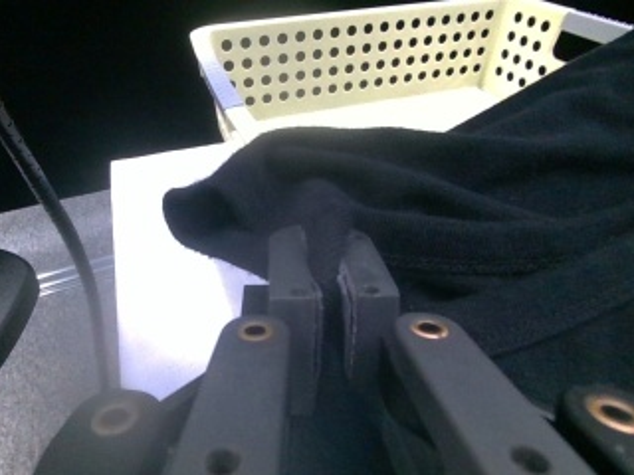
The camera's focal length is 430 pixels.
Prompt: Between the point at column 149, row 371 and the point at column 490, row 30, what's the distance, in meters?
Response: 0.405 metres.

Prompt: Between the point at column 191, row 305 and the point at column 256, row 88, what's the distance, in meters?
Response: 0.210 metres.

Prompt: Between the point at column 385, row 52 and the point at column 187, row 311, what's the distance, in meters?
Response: 0.286 metres.

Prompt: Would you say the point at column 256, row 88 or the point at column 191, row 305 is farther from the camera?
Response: The point at column 256, row 88.

